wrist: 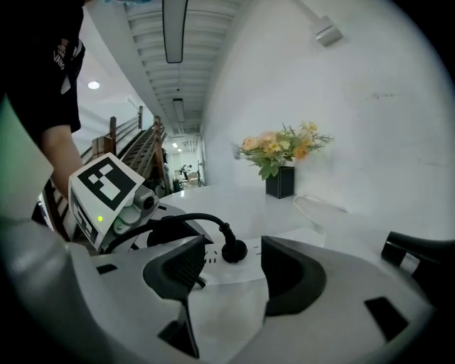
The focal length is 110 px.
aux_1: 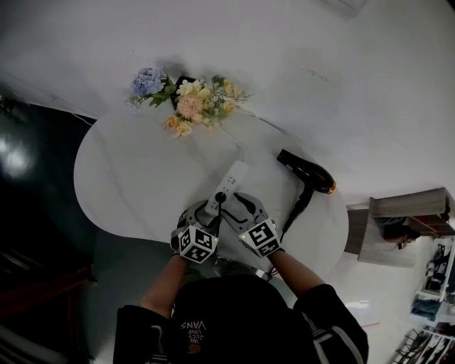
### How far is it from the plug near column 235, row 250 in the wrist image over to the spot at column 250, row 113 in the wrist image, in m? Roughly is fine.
about 0.78 m

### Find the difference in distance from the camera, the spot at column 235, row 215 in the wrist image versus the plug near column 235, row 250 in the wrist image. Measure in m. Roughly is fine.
about 0.21 m

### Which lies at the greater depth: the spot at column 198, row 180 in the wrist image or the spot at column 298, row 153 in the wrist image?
the spot at column 198, row 180 in the wrist image

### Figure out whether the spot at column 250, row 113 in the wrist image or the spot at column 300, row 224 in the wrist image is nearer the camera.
the spot at column 300, row 224 in the wrist image

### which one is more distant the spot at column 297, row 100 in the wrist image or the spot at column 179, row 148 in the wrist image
the spot at column 179, row 148 in the wrist image

